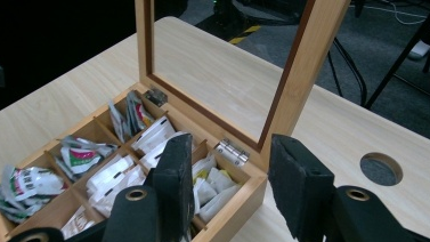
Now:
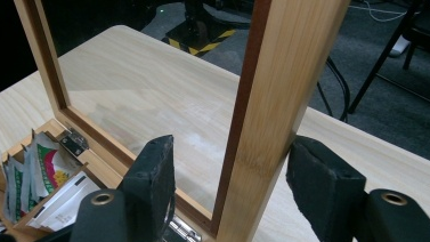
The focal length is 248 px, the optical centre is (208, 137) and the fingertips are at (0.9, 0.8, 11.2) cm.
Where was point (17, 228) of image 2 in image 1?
[126, 147]
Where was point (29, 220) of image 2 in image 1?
[132, 143]
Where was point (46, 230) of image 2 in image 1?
[139, 152]
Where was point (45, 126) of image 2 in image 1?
[134, 85]
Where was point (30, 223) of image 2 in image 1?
[133, 145]
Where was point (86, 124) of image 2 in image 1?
[167, 85]
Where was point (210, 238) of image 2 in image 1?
[256, 152]
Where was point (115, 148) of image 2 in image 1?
[190, 100]
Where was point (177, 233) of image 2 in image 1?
[231, 155]
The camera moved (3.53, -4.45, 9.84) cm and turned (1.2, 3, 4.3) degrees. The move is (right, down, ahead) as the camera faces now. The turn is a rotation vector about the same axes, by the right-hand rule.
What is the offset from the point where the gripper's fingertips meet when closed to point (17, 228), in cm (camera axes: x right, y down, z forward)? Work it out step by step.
Match in image 1: (126, 147)
Lens distortion: small
Without the rotation = (126, 147) rotated by (-1.2, -3, -4.3) degrees = (112, 159)
Disparity in x = 112 - 17 = 95 px
Pixels from centre = 112 - 208 = -96 px
Depth = (focal length * move right - pixels from centre * move ahead) / disparity = (248 * 3.53 - (-96) * 9.84) / 95 = (875.44 - (-944.64)) / 95 = 1820.08 / 95 = 19.2 cm
Right of the camera ~ -15.0 cm
Down from the camera ~ 7.2 cm
From the fingertips = (right, down, depth) - fingertips = (-15.0, 7.2, 19.2) - (0.9, 0.8, 11.2) = (-15.9, 6.4, 8.0) cm
Would closing now pinch that exact spot? no
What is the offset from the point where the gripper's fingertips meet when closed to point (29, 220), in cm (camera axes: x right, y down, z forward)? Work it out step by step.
Match in image 1: (132, 143)
Lens distortion: small
Without the rotation = (132, 143) rotated by (-1.2, -3, -4.3) degrees = (118, 155)
Disparity in x = 118 - 29 = 89 px
Pixels from centre = 118 - 208 = -90 px
Depth = (focal length * move right - pixels from centre * move ahead) / disparity = (248 * 3.53 - (-90) * 9.84) / 89 = (875.44 - (-885.6)) / 89 = 1761.04 / 89 = 19.8 cm
Right of the camera ~ -14.5 cm
Down from the camera ~ 6.7 cm
From the fingertips = (right, down, depth) - fingertips = (-14.5, 6.7, 19.8) - (0.9, 0.8, 11.2) = (-15.4, 5.9, 8.6) cm
Would closing now pinch that exact spot? no
